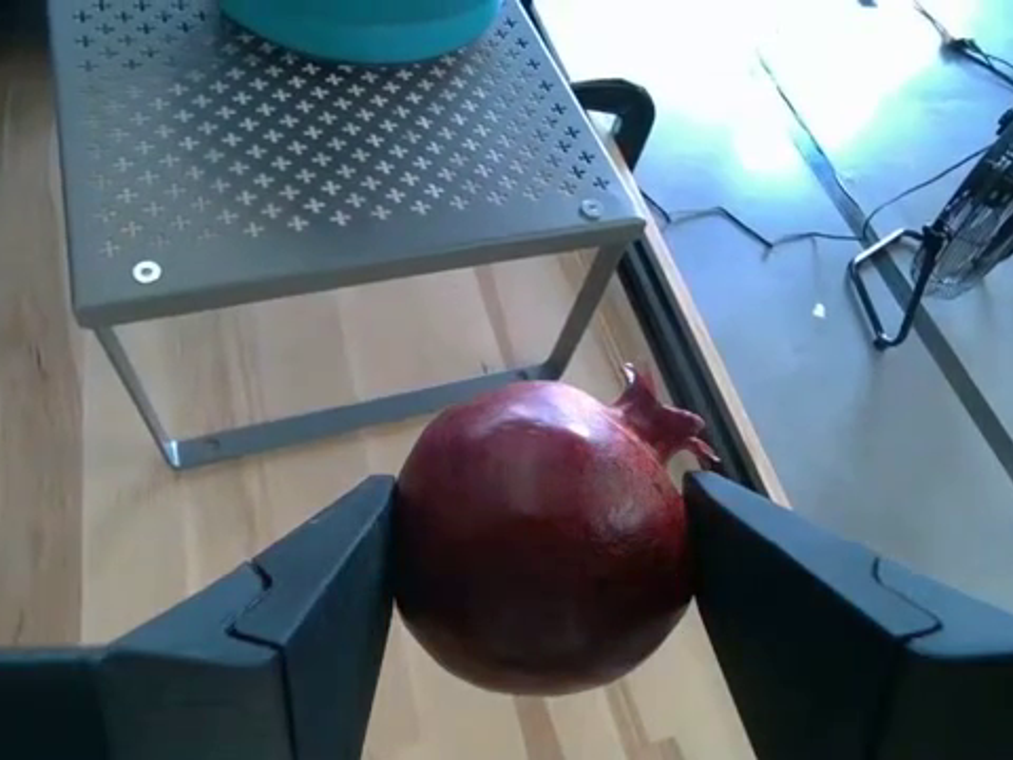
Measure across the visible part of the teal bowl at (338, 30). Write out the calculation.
True size ~ 10.3 cm
Edges: (250, 31), (486, 31)
Apparent size = 486 - 250 = 236 px
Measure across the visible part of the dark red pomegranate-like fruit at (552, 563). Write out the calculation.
True size ~ 4.3 cm
Edges: (552, 383), (552, 693)
Apparent size = 693 - 383 = 310 px
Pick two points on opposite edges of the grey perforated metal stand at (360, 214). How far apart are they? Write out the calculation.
True size ~ 21.3 cm
Edges: (71, 238), (627, 193)
Apparent size = sqrt((627 - 71)**2 + (238 - 193)**2) = 558 px
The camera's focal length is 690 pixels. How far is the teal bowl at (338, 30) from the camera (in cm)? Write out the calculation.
Depth = focal length * true size / apparent size = 690 * 10.3 / 236 = 30.1 cm
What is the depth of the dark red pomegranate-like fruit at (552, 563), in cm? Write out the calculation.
Depth = focal length * true size / apparent size = 690 * 4.3 / 310 = 9.6 cm
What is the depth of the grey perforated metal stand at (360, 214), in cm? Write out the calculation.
Depth = focal length * true size / apparent size = 690 * 21.3 / 558 = 26.3 cm
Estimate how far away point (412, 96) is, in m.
0.298
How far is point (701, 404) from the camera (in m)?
0.396
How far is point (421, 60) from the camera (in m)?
0.295
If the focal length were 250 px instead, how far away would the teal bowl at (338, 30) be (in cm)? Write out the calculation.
Depth = focal length * true size / apparent size = 250 * 10.3 / 236 = 10.9 cm
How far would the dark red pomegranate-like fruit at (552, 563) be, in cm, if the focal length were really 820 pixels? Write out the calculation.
Depth = focal length * true size / apparent size = 820 * 4.3 / 310 = 11.4 cm
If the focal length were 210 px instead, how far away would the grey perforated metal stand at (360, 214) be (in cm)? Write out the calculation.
Depth = focal length * true size / apparent size = 210 * 21.3 / 558 = 8.0 cm
